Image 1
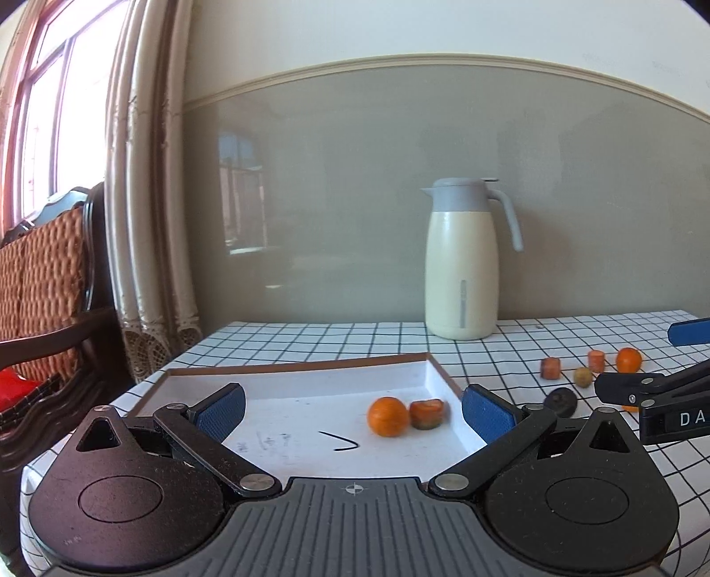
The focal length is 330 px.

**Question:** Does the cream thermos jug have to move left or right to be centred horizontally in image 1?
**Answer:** Left

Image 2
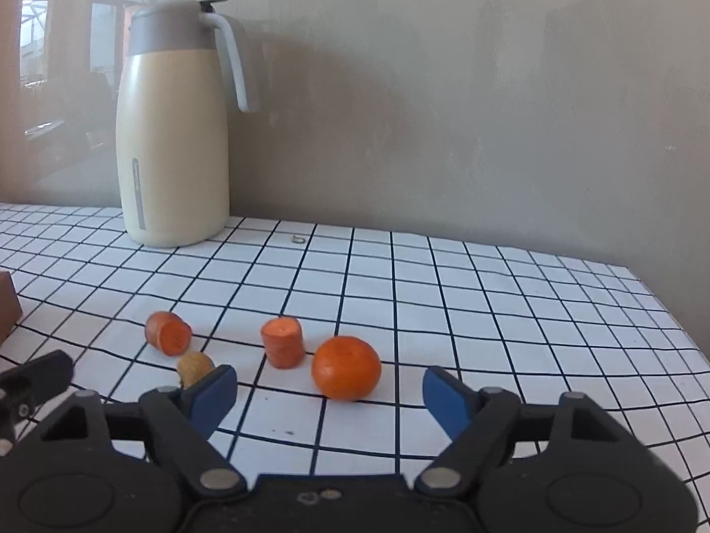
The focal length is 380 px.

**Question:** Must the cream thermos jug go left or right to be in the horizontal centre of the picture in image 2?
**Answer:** Right

